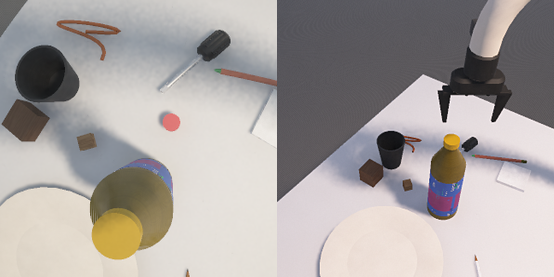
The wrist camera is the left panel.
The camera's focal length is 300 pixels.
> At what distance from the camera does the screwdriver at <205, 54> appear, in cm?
35.8cm
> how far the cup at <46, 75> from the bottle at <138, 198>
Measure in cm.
25.4cm
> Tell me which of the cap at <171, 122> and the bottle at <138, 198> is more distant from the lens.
the cap
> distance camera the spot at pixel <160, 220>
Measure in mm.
216mm
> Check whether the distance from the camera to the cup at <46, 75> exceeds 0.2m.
yes
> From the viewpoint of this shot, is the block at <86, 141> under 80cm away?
yes
